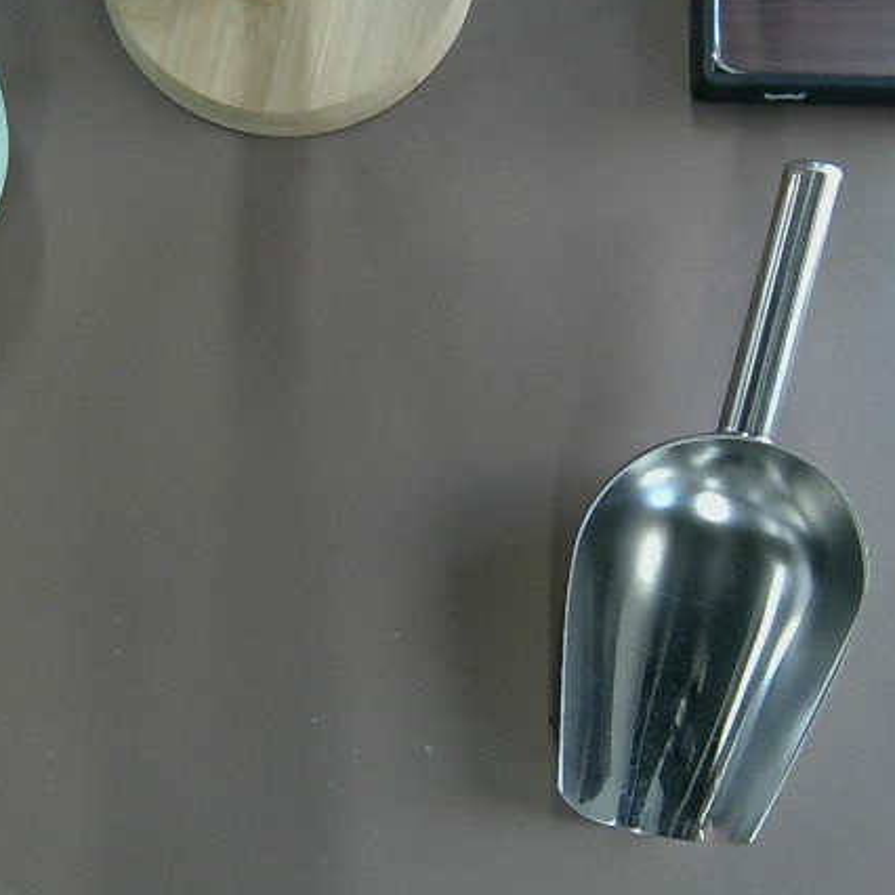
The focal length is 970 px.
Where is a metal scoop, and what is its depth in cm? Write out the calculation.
Position in the image: (711, 635)
Opposite edges: (652, 834), (820, 162)
Size in pixels = √((820 − 652)² + (834 − 162)²) = 693 px
Real size ≈ 23.7 cm
Distance from the camera = focal length × real size / size in pixels = 970 × 23.7 / 693 = 33.2 cm
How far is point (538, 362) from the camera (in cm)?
37.3
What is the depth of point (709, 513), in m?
0.34
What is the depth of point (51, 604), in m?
0.37
